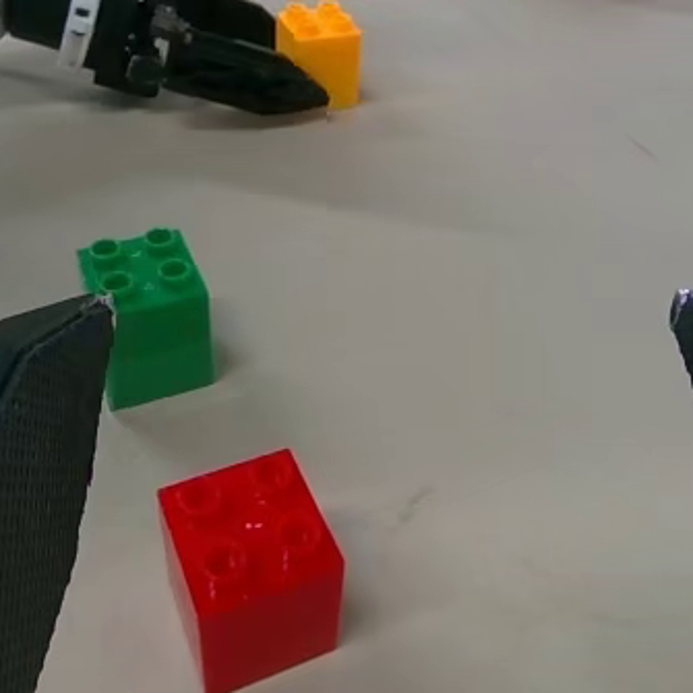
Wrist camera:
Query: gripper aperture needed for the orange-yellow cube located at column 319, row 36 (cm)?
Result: Approximately 3.1 centimetres.
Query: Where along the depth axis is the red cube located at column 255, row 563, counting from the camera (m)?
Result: Its depth is about 0.158 metres.
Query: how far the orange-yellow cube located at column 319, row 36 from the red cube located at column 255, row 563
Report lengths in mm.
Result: Approximately 249 millimetres.
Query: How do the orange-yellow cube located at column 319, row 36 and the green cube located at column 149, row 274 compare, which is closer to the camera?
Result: The green cube is closer.
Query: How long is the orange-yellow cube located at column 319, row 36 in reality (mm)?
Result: Roughly 46 millimetres at its longest.
